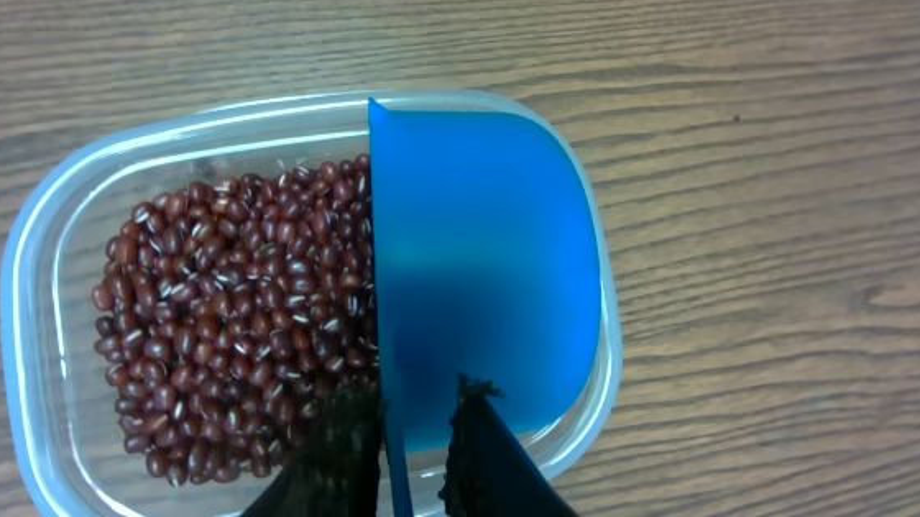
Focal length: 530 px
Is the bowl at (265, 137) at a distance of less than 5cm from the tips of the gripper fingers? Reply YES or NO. NO
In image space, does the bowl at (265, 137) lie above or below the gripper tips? above
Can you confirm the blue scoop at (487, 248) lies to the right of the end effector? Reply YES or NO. YES
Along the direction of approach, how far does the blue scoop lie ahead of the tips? 2.2cm
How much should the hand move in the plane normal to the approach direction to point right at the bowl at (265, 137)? left 4.4cm / up 3.0cm
